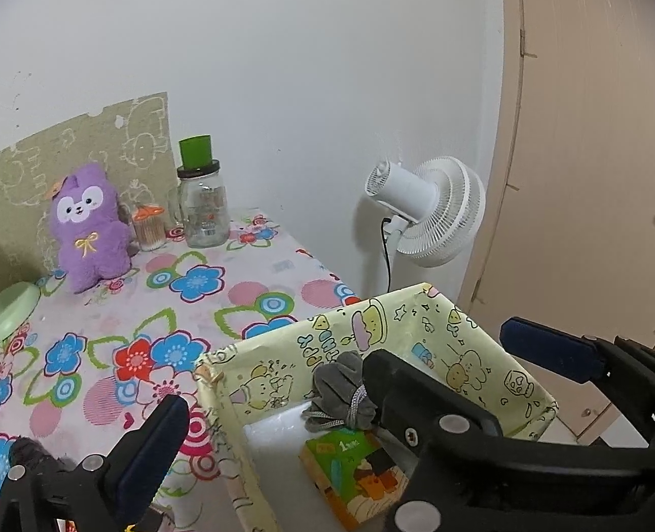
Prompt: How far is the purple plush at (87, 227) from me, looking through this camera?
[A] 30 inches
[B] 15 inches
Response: B

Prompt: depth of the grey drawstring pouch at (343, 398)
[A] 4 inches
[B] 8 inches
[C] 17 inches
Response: B

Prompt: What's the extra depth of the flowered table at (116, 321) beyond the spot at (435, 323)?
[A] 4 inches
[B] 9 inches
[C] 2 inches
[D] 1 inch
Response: A

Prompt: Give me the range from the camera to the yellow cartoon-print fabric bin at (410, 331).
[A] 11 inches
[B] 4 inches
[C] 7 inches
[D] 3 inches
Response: A

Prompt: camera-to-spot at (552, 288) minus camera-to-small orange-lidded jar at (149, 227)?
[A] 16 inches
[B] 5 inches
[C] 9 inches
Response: A

